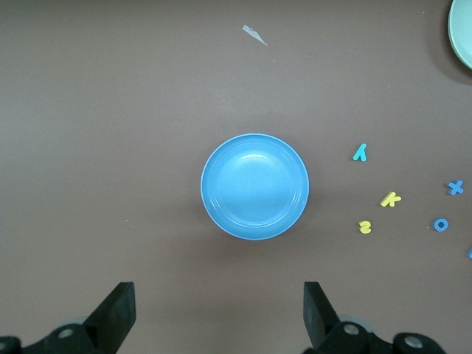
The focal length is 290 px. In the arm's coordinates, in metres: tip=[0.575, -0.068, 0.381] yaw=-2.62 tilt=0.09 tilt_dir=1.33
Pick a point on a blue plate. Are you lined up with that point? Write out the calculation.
Blue plate: at (254, 177)
Where the gripper would land: (245, 181)
Offset right in the picture: about 0.018 m
Offset up in the picture: about 0.008 m
Picture right, in the arm's axes = (cos(yaw), sin(yaw)) = (cos(-2.62), sin(-2.62)) = (-0.867, -0.498)
Picture up, in the arm's axes = (-sin(yaw), cos(yaw)) = (0.498, -0.867)
Move = offset right * picture right + offset up * picture up = 0.018 * (-0.867, -0.498) + 0.008 * (0.498, -0.867) = (-0.012, -0.016) m
Goal = tip + move = (0.575, -0.068) + (-0.012, -0.016) = (0.563, -0.084) m
Distance to move = sqrt((-0.012)^2 + (-0.016)^2) = 0.02000 m
Lined up (within 0.02 m)? 0.02000 >= 0.02, so no
